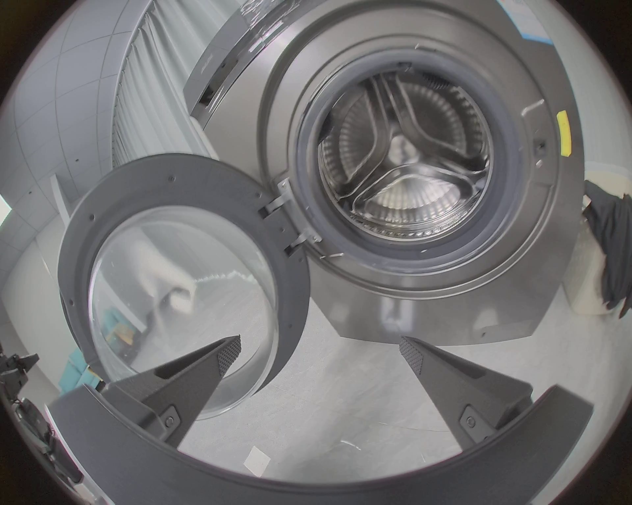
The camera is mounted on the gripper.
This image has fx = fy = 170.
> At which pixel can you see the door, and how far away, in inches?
(178, 190), 7.2in
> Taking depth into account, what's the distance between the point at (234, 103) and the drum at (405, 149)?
16.4in
